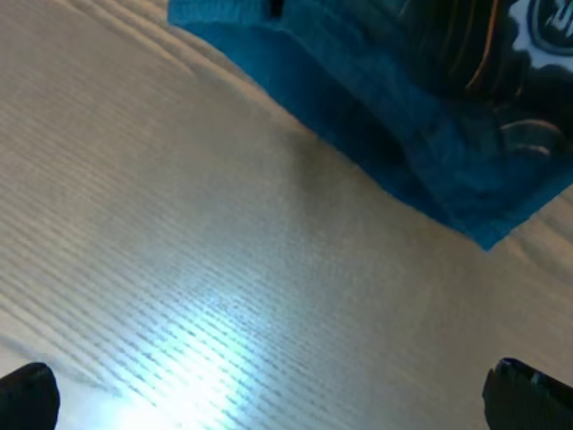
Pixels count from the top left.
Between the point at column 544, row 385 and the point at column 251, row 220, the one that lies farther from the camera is the point at column 251, row 220.
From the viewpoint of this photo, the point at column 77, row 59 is 26.1 cm away.
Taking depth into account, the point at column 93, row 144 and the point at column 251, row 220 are 10.2 cm apart.
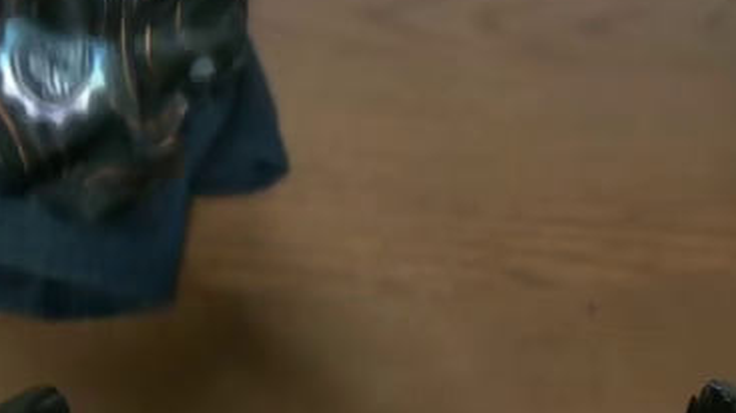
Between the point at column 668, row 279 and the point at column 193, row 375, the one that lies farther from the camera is the point at column 668, row 279.
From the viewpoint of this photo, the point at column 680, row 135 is 50.0 cm away.
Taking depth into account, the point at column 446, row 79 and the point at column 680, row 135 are 19.1 cm apart.
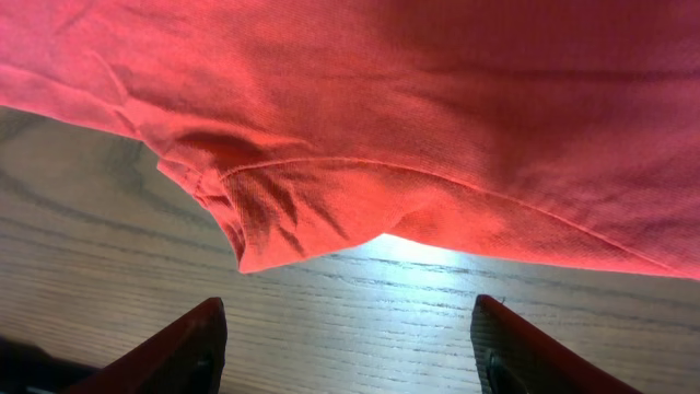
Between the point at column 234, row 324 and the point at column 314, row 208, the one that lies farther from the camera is the point at column 234, row 324.
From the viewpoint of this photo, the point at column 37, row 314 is 25.1 cm away.
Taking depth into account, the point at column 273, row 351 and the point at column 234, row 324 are 2.7 cm apart.
